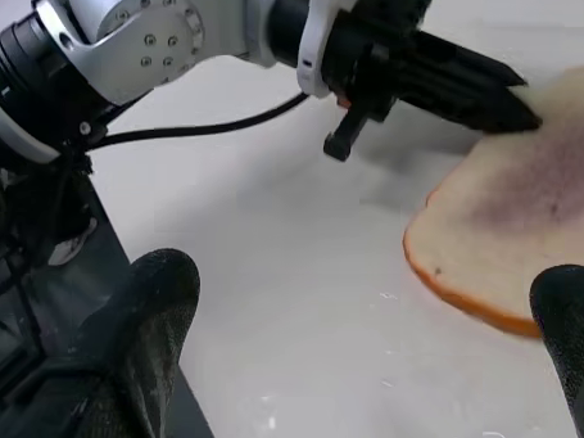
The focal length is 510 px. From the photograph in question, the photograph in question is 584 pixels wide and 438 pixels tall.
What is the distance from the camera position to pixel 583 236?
18.4 centimetres

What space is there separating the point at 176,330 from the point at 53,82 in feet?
0.651

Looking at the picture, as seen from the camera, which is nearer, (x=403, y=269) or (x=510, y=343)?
(x=510, y=343)

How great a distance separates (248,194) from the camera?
341mm

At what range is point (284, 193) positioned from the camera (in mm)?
320

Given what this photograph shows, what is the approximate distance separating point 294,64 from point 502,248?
134 millimetres

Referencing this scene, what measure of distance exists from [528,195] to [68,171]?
0.767 ft

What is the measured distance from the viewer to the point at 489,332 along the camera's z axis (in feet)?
0.622

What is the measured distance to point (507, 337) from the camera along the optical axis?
18.4 cm

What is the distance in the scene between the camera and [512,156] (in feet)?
0.754

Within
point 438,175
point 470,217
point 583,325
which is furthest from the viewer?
point 438,175

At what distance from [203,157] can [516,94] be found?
245mm

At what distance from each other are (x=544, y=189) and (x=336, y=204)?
112mm

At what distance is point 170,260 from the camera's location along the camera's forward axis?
0.313ft

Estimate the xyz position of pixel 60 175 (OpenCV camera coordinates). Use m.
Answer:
(-0.124, -0.023, 0.280)

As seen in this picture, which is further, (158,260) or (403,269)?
(403,269)

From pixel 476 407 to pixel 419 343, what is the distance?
1.42 inches

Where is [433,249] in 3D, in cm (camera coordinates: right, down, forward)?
(6.1, 1.3, 21.7)

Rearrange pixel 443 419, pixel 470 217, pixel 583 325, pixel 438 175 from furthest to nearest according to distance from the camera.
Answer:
pixel 438 175, pixel 470 217, pixel 443 419, pixel 583 325

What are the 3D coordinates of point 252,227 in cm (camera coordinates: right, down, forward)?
(-2.4, 0.6, 31.3)

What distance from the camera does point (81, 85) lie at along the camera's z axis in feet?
0.822

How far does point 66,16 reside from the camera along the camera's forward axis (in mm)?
239

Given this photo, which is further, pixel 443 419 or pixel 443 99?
pixel 443 99
